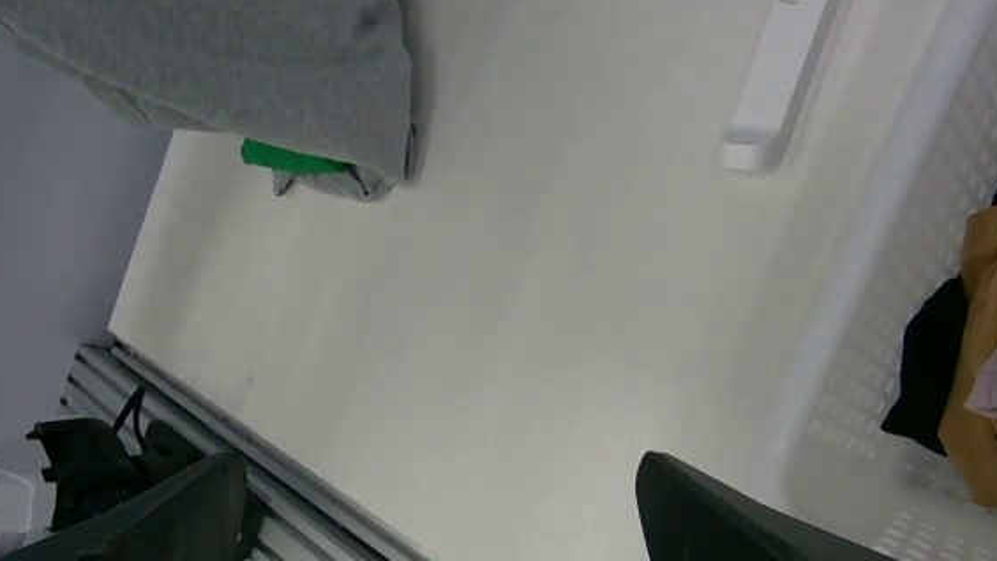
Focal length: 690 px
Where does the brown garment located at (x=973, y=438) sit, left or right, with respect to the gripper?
right
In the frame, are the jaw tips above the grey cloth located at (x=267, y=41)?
no
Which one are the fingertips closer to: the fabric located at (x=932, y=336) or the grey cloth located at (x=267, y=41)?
the fabric
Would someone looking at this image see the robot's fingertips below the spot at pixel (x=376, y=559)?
no
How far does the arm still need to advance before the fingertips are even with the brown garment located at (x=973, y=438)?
8.2 cm
